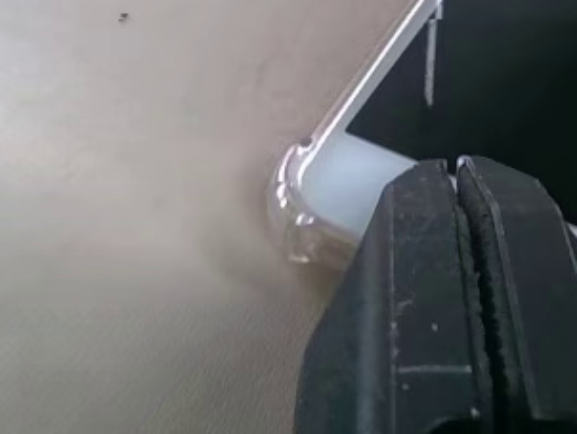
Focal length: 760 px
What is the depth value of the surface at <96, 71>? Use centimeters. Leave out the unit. 12.9
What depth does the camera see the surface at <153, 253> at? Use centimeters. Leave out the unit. 10.8
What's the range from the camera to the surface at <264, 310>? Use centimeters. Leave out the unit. 10.2
